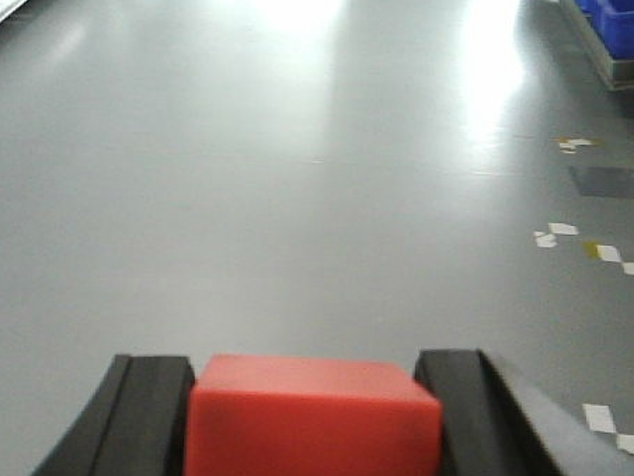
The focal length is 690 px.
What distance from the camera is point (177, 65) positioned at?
8.704 feet

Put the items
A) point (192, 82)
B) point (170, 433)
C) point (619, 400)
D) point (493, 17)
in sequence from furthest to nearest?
point (493, 17) > point (192, 82) > point (619, 400) > point (170, 433)

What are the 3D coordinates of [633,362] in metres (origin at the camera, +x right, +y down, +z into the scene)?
(0.663, 0.261, 1.498)

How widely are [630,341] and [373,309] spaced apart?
0.554 meters

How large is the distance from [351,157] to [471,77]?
73.3cm

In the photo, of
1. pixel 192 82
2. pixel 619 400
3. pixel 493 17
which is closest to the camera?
pixel 619 400

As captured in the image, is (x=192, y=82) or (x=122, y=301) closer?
(x=122, y=301)

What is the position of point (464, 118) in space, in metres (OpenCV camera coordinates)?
(0.498, -0.402, 2.339)

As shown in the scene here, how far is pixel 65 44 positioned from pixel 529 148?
6.069 feet

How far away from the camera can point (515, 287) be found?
1.681 meters

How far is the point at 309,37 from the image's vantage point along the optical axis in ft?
9.445

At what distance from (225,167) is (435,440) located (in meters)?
2.018

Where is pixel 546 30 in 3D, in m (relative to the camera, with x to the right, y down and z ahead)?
(0.973, -0.883, 2.958)

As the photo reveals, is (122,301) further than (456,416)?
Yes

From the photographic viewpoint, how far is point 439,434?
0.317 ft

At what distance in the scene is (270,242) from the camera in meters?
1.804

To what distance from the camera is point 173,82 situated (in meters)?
2.533

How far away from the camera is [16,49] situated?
8.971 feet

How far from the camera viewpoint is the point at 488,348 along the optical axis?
4.986 feet

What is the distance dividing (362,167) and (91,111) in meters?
0.959

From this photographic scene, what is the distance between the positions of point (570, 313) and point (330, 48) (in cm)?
159.5

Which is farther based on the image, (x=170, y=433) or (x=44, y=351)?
(x=44, y=351)

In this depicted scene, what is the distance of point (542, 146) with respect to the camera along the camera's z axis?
7.197ft
